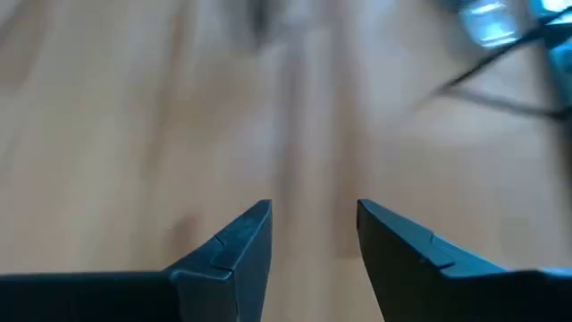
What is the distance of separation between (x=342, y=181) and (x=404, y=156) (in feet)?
0.258

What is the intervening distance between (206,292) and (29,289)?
0.071 ft

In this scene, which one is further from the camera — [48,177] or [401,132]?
[401,132]

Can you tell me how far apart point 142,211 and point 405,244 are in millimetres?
180

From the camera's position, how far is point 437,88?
1.108ft

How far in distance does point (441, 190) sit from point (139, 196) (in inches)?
10.77

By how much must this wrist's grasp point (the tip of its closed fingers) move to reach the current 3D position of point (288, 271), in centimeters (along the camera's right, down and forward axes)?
(-1.4, 6.3, 10.9)

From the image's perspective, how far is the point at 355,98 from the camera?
289 mm

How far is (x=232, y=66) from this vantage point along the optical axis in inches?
9.92

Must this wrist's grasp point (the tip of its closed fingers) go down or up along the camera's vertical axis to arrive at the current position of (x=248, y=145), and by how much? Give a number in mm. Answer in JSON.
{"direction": "up", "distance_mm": 32}

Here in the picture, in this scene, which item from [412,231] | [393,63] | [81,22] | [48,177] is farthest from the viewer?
[393,63]

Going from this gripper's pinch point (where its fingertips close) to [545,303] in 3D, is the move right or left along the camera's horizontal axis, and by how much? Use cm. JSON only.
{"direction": "right", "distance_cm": 2.1}

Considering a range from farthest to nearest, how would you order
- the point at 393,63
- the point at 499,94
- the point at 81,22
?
the point at 499,94 → the point at 393,63 → the point at 81,22

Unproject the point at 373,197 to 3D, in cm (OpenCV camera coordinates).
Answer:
(7.3, 3.2, 26.3)

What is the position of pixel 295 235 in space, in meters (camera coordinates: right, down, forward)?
(0.002, 0.057, 0.228)

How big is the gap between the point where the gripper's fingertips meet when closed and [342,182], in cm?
15.1

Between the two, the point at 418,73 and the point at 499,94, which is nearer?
the point at 418,73

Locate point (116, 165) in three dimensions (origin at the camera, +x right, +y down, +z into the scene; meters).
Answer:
(-0.120, 0.002, 0.198)

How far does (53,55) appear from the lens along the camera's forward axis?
20.4 centimetres

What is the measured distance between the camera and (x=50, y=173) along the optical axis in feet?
0.602

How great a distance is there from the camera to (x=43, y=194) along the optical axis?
0.587ft

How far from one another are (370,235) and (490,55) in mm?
424

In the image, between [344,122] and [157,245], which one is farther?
[344,122]

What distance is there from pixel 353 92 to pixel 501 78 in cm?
24.6

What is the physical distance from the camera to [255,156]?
23.5 centimetres

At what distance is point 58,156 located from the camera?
0.615 feet

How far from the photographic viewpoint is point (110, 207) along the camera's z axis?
189mm
